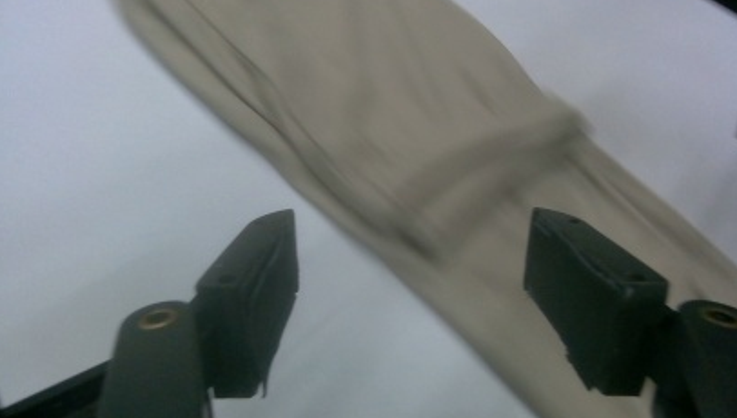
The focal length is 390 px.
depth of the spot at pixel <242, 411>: 13.0 centimetres.
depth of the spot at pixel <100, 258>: 15.0 centimetres.
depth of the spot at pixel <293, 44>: 23.3 centimetres.
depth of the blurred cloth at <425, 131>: 21.5 centimetres.
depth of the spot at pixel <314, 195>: 18.1 centimetres.
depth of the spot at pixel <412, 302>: 16.2 centimetres.
